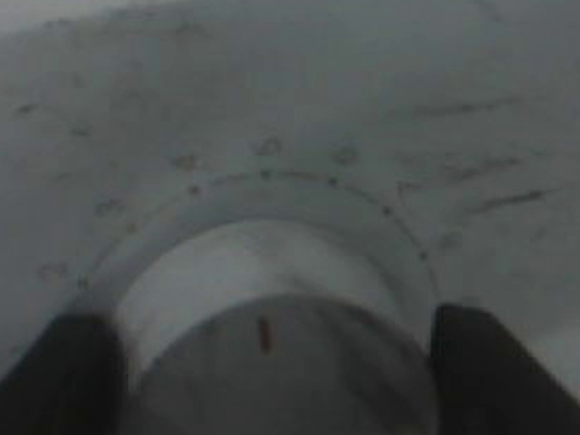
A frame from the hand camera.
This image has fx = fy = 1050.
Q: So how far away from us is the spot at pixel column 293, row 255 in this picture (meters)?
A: Approx. 0.118 meters
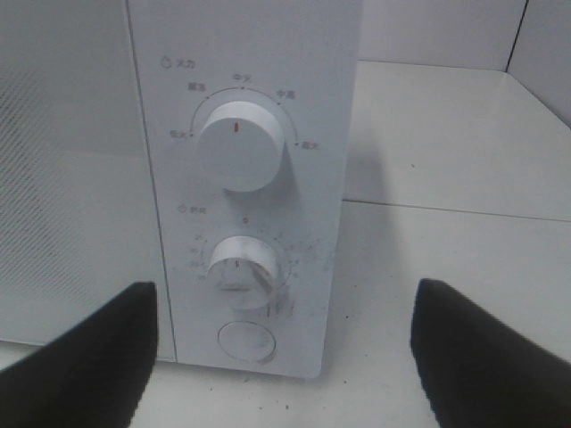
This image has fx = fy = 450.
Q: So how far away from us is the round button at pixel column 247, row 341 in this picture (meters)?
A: Approx. 0.275 meters
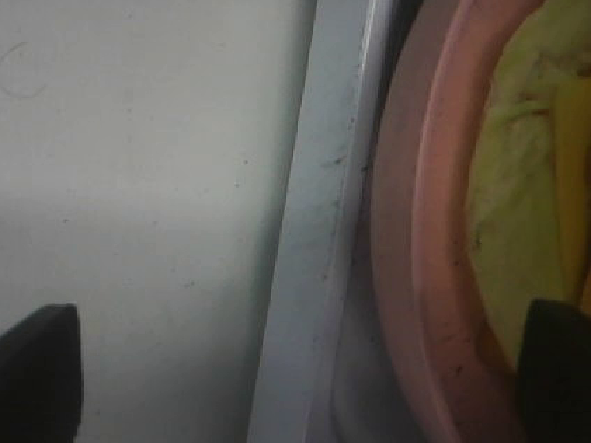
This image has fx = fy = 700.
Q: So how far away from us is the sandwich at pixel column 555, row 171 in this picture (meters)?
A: Approx. 0.197 meters
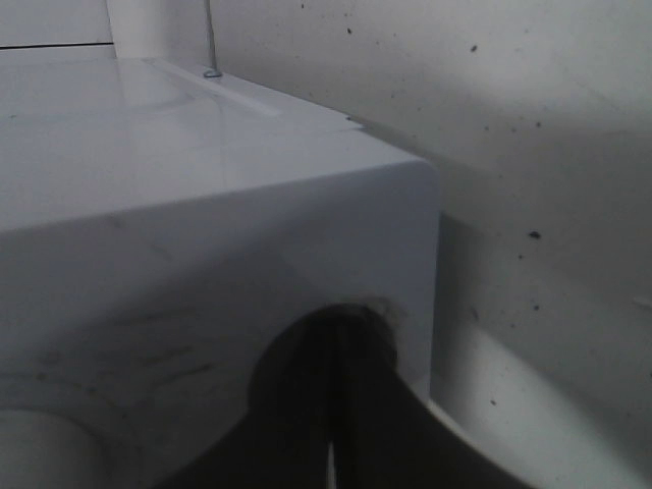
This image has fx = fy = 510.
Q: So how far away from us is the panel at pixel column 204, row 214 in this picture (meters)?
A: Approx. 0.083 meters
